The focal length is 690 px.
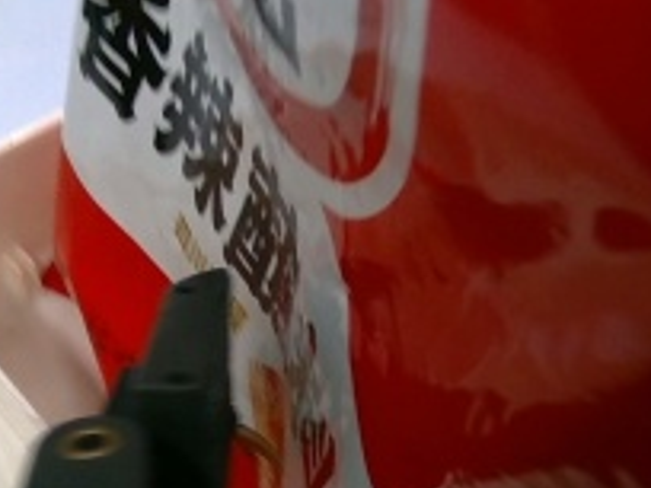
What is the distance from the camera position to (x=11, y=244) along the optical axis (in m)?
0.181

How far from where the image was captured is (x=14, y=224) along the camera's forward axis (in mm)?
178

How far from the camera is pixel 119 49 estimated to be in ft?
0.356

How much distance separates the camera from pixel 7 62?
0.821 feet

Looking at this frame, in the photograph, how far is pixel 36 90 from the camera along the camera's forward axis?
0.802ft

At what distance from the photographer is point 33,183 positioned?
0.175m

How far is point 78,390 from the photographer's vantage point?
18.2 centimetres
